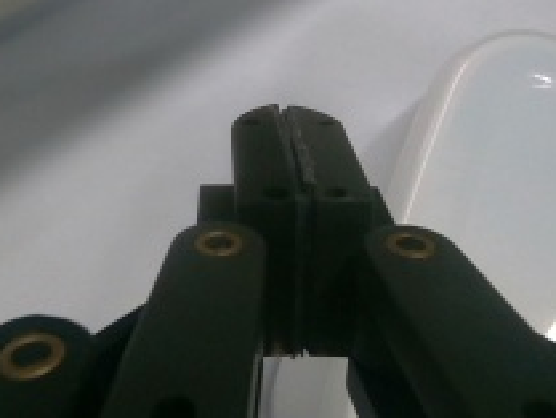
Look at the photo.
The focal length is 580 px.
Tell me the distance from the viewpoint to the point at (509, 224). In centimetres, please. -> 20.3 centimeters
What's the depth to the point at (309, 27)? In centimetres, please. -> 20.0 centimeters
Find the distance between the point at (304, 190) and the camera. In centimetres, please. -> 8.8 centimeters
